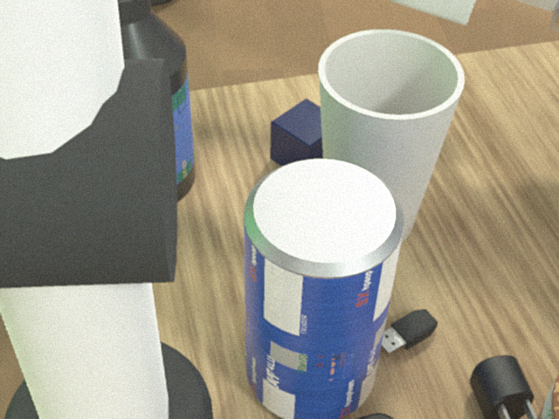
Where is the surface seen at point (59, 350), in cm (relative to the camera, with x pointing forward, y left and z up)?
(28.8, 7.5, -4.8)

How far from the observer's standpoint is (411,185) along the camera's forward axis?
447mm

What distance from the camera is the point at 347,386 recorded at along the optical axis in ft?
1.272

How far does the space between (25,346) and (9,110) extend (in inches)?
4.15

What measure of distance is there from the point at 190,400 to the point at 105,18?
206mm

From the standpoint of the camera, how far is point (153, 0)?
0.650 meters

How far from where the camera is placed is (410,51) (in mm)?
454

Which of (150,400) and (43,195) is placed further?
(150,400)

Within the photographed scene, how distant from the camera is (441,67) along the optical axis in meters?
0.444

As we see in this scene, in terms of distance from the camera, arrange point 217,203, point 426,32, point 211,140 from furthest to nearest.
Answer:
point 426,32
point 211,140
point 217,203

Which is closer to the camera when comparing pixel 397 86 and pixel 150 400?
pixel 150 400

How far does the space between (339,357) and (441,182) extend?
19.7 centimetres

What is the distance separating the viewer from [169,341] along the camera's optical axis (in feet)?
1.453

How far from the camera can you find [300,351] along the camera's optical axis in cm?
36.2

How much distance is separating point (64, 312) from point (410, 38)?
0.257m

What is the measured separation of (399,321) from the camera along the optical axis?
1.458 feet

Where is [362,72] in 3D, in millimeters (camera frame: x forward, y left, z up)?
(464, -45, 75)
